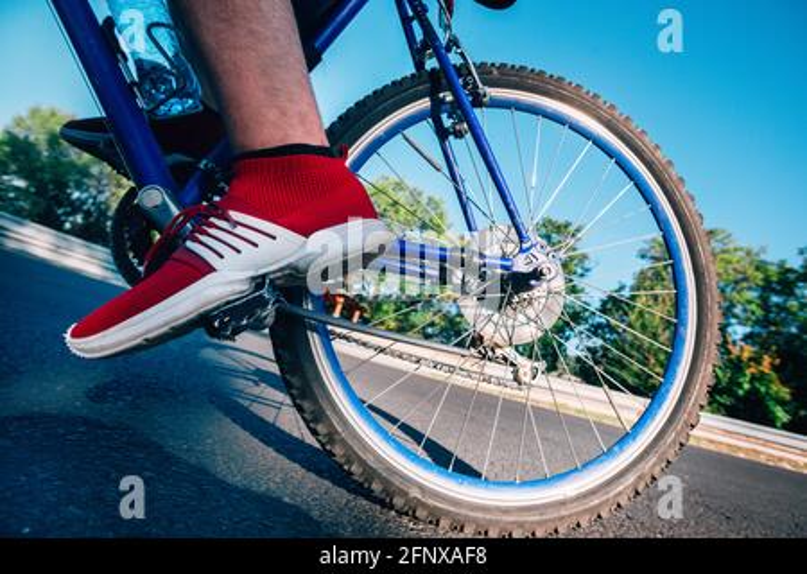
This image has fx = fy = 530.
what is distance of the red sneaker to the camera
[cm] A rough figure will do.
Answer: It's 43 centimeters away.
For the log: distance between the white shoe sole at [208, 298] and the red sneaker at [237, 250], in cm? A rough figure will do.
Answer: Roughly 4 centimeters.
Which of these two is further from the camera: the white shoe sole, the point at [524, 271]?
Answer: The point at [524, 271], it's more distant.
